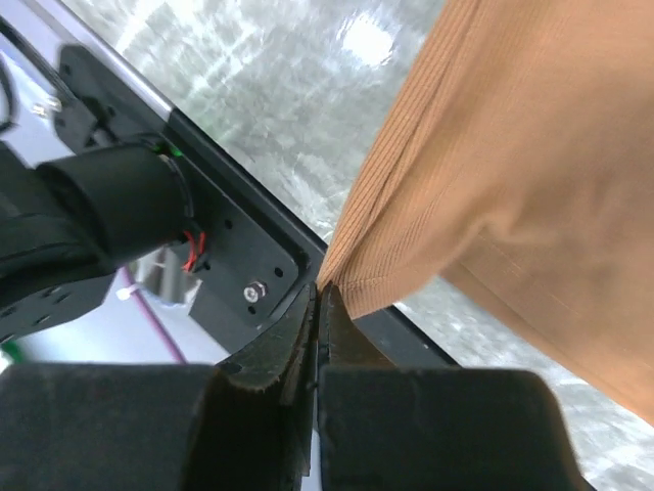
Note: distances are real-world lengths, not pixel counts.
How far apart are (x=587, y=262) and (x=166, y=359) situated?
0.32 meters

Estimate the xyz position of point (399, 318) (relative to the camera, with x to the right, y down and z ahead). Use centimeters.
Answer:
(3.4, 3.9, 21.1)

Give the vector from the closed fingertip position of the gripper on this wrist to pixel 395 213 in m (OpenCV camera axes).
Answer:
(0.028, -0.030, 0.004)

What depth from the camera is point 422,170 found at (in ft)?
0.48

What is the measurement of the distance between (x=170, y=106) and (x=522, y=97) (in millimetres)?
185

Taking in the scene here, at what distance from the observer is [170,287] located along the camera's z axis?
0.29 meters

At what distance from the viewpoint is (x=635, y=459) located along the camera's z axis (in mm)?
181

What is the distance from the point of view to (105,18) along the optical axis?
8.86 inches

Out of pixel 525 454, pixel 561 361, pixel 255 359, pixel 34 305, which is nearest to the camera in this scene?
pixel 525 454

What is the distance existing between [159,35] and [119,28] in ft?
0.10

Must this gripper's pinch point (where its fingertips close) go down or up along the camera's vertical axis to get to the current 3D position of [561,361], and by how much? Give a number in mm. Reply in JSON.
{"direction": "down", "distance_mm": 32}

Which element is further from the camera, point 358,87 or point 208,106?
point 208,106

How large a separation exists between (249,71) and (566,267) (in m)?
0.17

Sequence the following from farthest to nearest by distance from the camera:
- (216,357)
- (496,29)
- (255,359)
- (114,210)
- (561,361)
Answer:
(216,357), (114,210), (561,361), (496,29), (255,359)

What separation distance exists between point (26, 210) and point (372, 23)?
0.15 metres

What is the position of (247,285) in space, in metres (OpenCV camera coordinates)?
(-0.053, 0.025, 0.242)

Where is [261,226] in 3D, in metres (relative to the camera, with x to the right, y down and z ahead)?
(-0.040, -0.009, 0.219)

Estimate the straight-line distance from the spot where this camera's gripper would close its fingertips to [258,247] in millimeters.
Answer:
87

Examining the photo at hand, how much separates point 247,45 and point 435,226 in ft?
0.41

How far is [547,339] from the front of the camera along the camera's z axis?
0.553ft

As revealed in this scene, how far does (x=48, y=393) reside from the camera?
0.03 meters

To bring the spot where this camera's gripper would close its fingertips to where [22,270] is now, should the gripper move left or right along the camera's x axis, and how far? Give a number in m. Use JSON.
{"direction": "left", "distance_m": 0.106}

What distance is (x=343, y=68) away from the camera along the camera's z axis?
0.564ft

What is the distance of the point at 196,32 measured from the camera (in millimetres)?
200

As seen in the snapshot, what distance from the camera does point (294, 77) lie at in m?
0.18

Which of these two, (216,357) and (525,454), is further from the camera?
(216,357)
